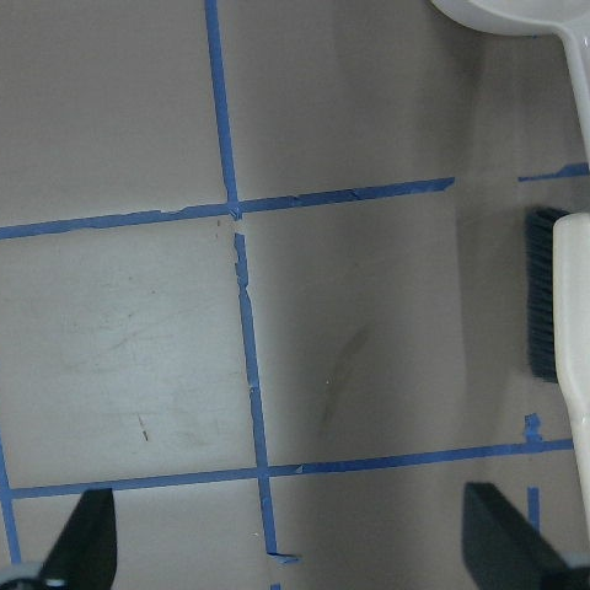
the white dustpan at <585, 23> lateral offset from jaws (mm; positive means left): -225
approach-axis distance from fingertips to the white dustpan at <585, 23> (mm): 261
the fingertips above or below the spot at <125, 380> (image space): below
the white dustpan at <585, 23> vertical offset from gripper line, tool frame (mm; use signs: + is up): 219
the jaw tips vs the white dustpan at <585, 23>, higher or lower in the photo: lower
